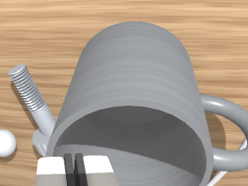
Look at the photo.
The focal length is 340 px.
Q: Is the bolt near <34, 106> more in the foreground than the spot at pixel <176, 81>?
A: No
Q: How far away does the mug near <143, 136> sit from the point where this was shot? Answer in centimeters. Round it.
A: 21 cm
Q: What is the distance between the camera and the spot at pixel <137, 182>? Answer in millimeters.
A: 181 mm
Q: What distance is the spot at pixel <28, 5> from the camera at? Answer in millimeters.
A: 189 mm
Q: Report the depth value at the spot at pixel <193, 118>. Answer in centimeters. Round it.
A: 13 cm
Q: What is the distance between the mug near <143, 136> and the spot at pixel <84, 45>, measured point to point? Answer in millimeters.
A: 67 mm
